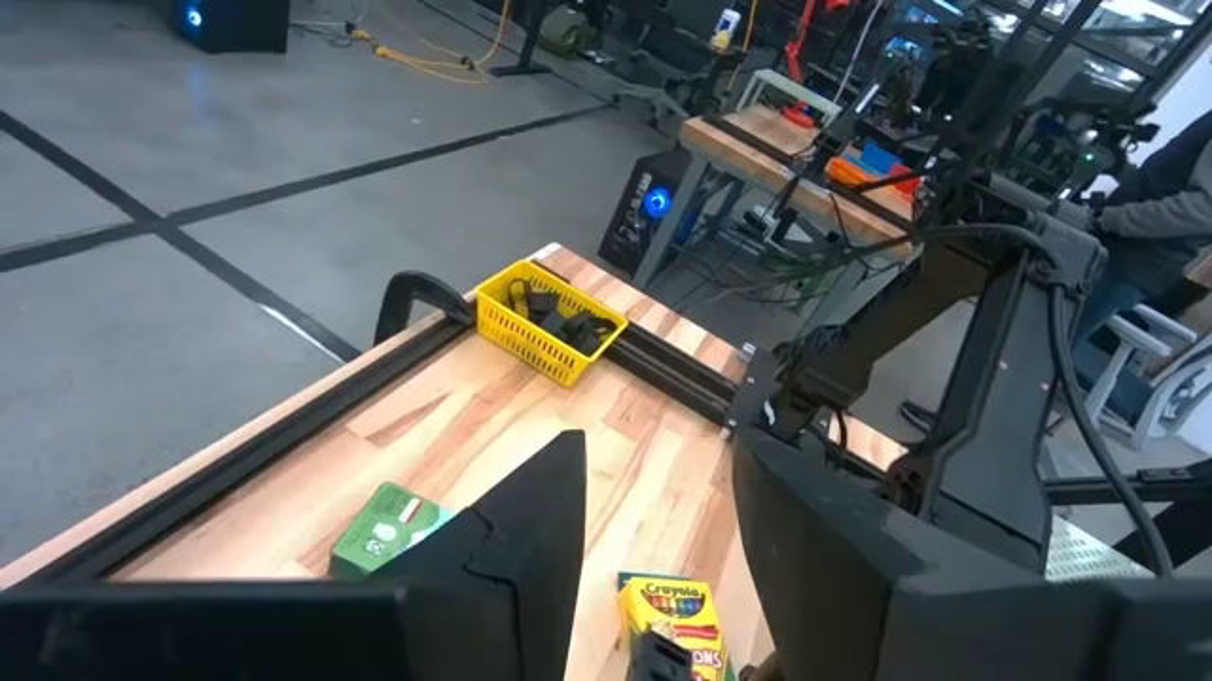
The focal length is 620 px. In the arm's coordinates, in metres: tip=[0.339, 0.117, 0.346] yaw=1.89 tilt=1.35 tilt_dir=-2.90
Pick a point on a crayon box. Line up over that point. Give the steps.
Crayon box: at (677, 619)
Spot straight below the gripper: below the image
Error right in the image ≈ 0.164 m
Error up in the image ≈ 0.200 m
Image right, in the arm's axes = (cos(yaw), sin(yaw)) = (cos(1.89), sin(1.89)) = (-0.314, 0.949)
Image up, in the arm's axes = (-sin(yaw), cos(yaw)) = (-0.949, -0.314)
Move = error right × image right + error up × image up = 0.164 × (-0.314, 0.949) + 0.200 × (-0.949, -0.314) = (-0.241, 0.093) m
Target = tip + move = (0.339, 0.117) + (-0.241, 0.093) = (0.098, 0.210) m
Length of the move = √((-0.241)² + 0.093²) = 0.258 m
Lined up before the move (within 0.02 m)? 0.258 ≥ 0.02, so no
